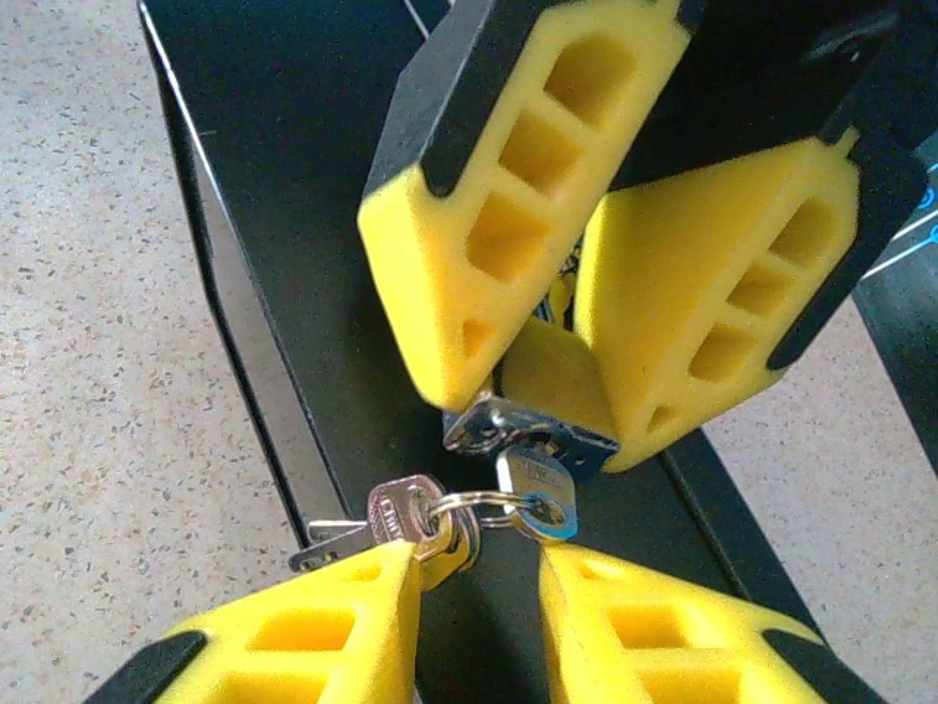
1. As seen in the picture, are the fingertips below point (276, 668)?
no
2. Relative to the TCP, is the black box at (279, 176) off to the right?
no
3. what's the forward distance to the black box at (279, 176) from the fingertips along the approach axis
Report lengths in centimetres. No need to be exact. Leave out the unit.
7
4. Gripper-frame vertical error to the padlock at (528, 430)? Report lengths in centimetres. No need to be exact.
up by 2
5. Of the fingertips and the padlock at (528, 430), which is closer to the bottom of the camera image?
the fingertips
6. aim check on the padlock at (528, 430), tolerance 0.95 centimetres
no
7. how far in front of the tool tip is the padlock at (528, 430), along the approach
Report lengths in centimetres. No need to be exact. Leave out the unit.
1
